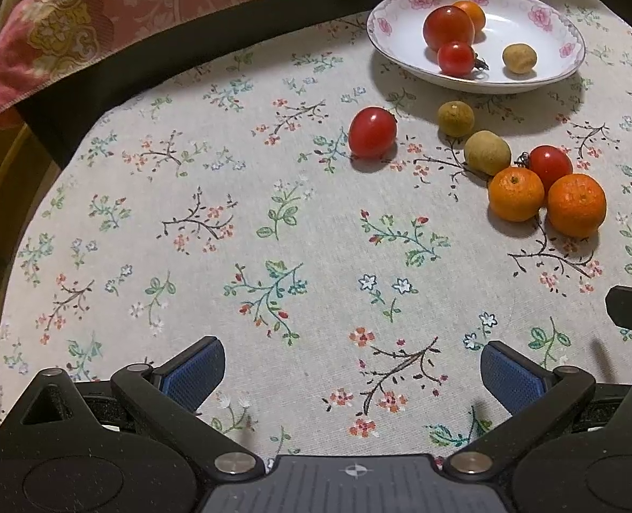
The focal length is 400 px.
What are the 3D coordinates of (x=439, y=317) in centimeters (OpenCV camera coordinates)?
(6.2, 3.1, 19.3)

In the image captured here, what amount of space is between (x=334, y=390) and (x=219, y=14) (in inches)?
13.58

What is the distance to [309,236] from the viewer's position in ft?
0.767

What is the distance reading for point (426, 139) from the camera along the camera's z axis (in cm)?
25.5

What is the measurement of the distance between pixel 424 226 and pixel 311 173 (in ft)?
0.276

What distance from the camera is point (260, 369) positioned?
0.651 ft

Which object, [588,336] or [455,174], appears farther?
[455,174]

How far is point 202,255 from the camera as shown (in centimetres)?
24.3

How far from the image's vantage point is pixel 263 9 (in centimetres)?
32.9

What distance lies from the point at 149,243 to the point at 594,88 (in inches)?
14.51

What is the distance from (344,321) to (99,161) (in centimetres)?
27.0

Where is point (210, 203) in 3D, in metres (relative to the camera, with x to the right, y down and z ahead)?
(-0.073, -0.036, 0.264)

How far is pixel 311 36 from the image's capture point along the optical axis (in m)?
0.346

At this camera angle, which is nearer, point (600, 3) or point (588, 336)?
point (588, 336)

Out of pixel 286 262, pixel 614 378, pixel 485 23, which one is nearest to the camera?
pixel 614 378

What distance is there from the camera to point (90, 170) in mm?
316

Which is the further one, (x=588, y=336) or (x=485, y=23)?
(x=485, y=23)

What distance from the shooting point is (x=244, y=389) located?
7.66 inches

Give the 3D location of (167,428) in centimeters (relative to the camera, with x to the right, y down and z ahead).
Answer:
(-3.1, 3.5, 7.3)

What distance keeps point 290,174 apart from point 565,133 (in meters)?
0.199

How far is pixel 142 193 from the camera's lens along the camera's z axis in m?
0.285

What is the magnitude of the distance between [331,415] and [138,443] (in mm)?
129

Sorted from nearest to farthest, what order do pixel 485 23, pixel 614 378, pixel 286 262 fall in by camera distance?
pixel 614 378 < pixel 286 262 < pixel 485 23
